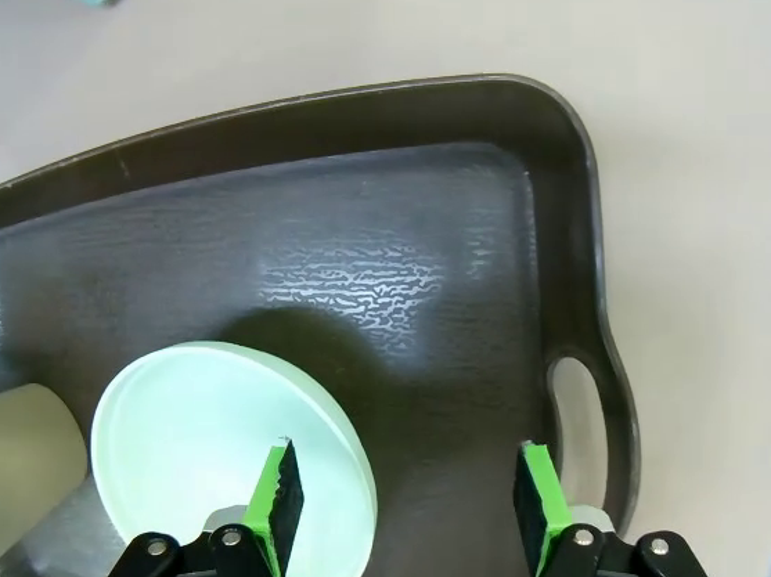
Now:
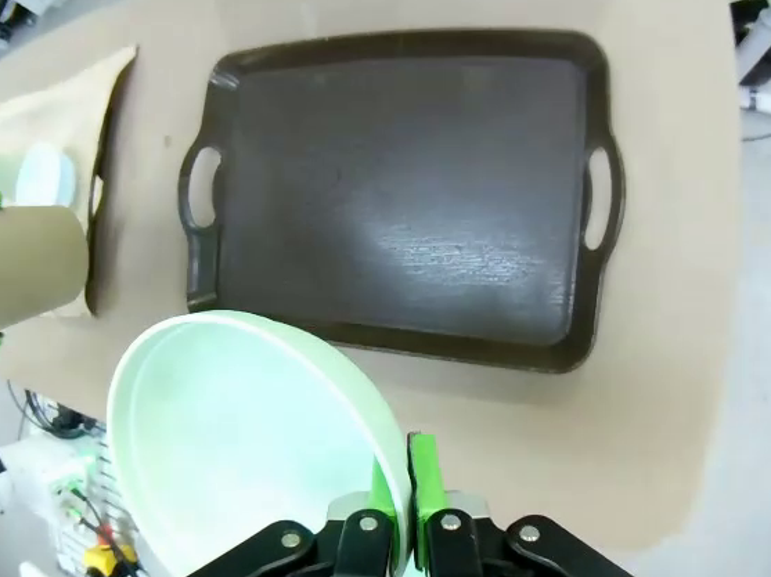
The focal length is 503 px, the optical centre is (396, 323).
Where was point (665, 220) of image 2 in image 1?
[696, 451]
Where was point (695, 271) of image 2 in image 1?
[736, 512]
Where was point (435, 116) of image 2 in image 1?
[223, 312]
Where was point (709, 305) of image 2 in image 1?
[749, 547]
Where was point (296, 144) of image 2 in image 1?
[32, 370]
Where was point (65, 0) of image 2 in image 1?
out of view
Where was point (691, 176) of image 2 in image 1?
[748, 359]
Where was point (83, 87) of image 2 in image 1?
out of view
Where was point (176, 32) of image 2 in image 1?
out of view
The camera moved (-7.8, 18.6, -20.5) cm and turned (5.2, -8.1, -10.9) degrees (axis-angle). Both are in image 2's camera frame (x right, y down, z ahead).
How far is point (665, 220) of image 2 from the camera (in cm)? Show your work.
Match in image 1: (696, 451)
Lens distortion: too large to triangulate
Estimated depth: about 37.2 cm
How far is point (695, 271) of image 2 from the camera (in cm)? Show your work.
Match in image 1: (736, 512)
Lens distortion: too large to triangulate
Estimated depth: about 36.8 cm
